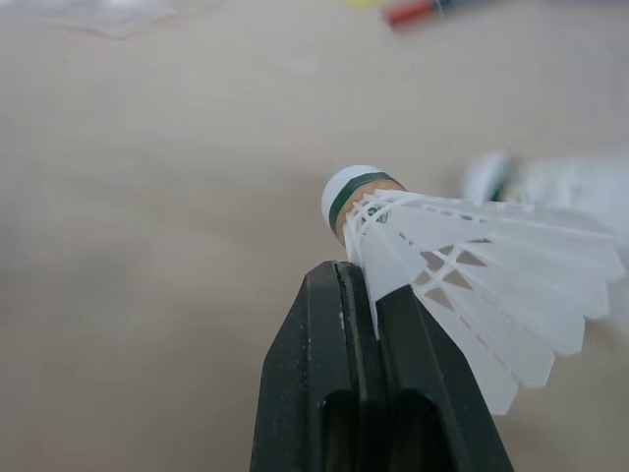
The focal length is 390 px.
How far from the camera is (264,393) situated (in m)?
0.060

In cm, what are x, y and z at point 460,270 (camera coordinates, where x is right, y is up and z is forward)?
(4.7, -1.1, 12.6)

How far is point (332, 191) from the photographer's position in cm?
11.6

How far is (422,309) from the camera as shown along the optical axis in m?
0.069

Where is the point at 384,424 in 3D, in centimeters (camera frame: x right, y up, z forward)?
(1.1, -2.9, 6.0)

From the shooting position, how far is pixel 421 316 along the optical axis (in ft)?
0.221

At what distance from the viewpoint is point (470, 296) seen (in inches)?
4.77

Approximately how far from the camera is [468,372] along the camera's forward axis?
0.063 metres

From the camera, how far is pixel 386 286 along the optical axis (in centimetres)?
7.2

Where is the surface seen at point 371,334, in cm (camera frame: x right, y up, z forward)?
(0.9, -1.6, 6.5)

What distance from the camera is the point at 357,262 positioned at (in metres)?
0.085

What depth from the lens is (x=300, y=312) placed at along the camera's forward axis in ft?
0.234
